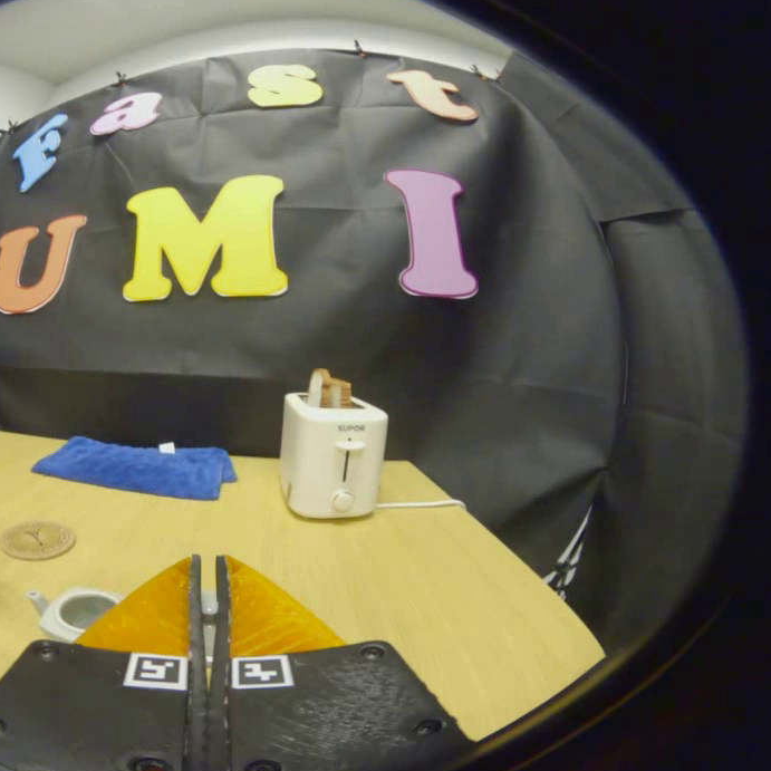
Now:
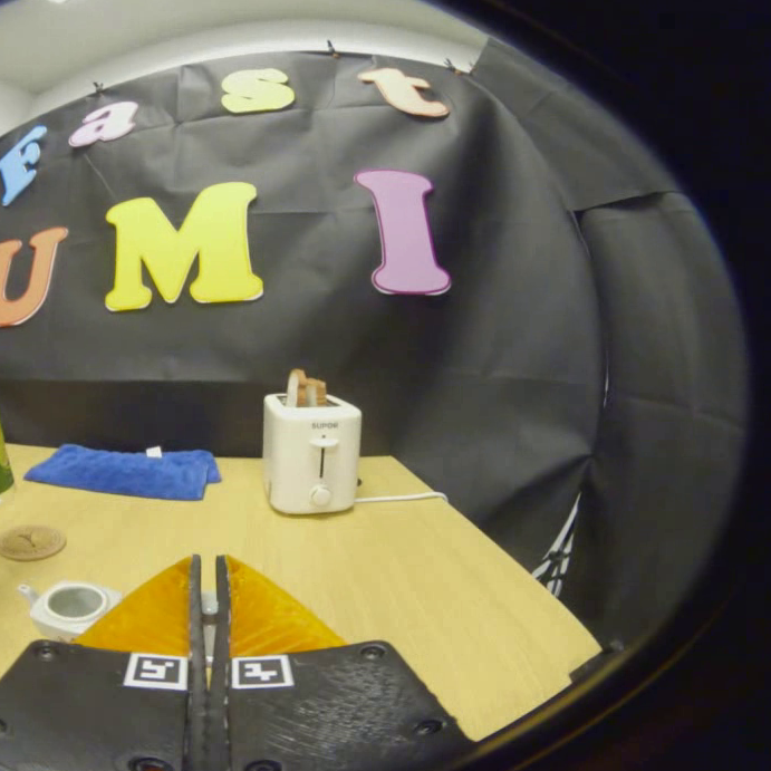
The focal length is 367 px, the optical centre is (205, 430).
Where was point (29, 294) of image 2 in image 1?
[44, 281]
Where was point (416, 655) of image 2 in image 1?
[432, 661]
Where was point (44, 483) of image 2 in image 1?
[52, 476]
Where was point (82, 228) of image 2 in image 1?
[101, 216]
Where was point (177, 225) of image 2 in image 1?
[201, 217]
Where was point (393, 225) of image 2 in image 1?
[422, 226]
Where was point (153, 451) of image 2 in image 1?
[166, 447]
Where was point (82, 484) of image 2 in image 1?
[92, 479]
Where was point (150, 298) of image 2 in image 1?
[169, 289]
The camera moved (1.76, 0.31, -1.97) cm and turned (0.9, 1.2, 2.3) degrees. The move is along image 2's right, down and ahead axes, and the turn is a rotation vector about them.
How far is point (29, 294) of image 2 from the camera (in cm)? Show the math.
In image 1: (44, 281)
Lens distortion: too large to triangulate
Depth ≈ 86.0 cm
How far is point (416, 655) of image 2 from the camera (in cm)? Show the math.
In image 1: (432, 661)
Lens distortion: too large to triangulate
Depth ≈ 19.6 cm
